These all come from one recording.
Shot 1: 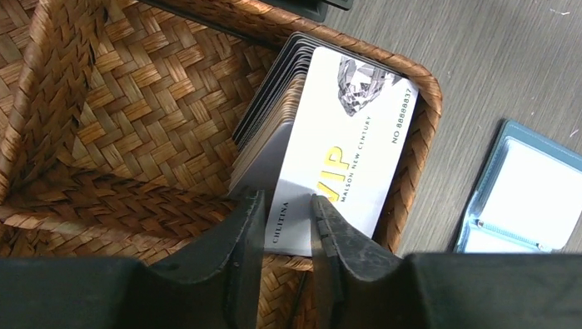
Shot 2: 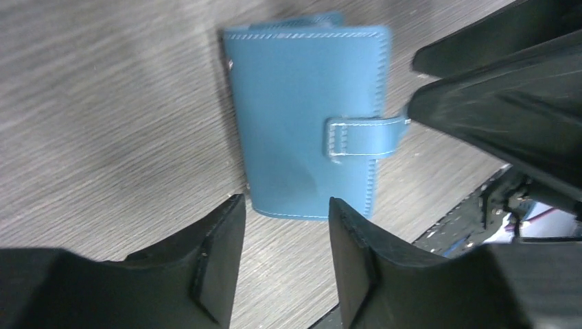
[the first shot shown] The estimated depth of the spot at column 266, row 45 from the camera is 19.4 cm.
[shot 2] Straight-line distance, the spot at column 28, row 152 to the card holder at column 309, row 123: 12.8 cm.
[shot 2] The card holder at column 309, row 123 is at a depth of 15.2 cm.
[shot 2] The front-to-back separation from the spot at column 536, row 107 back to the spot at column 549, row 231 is 41.0 cm.
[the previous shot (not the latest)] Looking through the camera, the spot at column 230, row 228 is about 9.9 cm away.
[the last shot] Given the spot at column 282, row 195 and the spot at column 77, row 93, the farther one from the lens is the spot at column 282, row 195.
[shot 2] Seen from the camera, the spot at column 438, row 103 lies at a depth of 12.5 cm.
